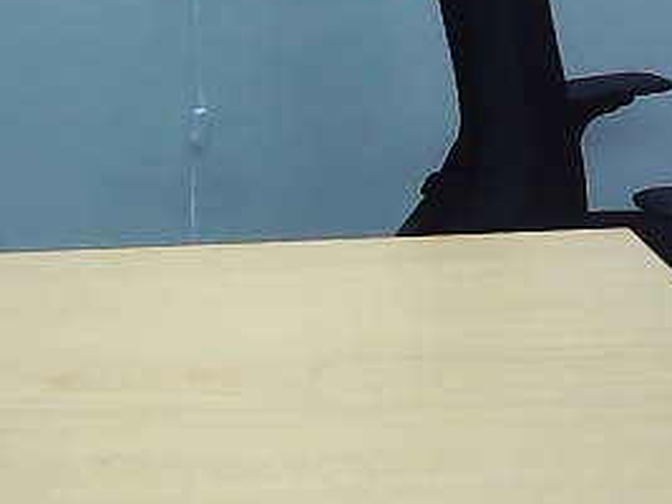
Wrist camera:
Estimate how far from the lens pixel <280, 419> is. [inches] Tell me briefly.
From the lens, pixel <280, 419> is about 21.0 inches away.
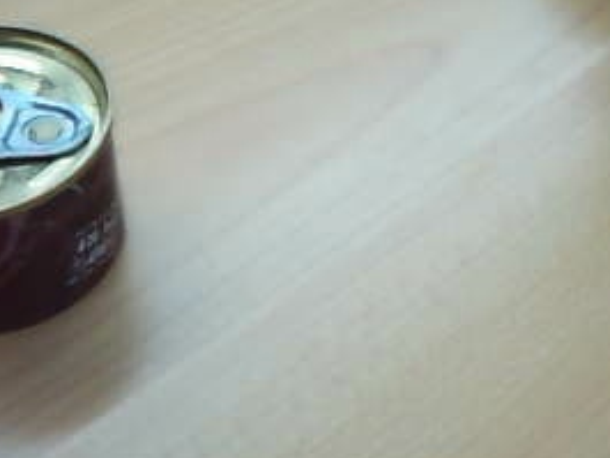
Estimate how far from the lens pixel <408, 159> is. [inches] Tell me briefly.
From the lens, pixel <408, 159> is about 10.0 inches away.
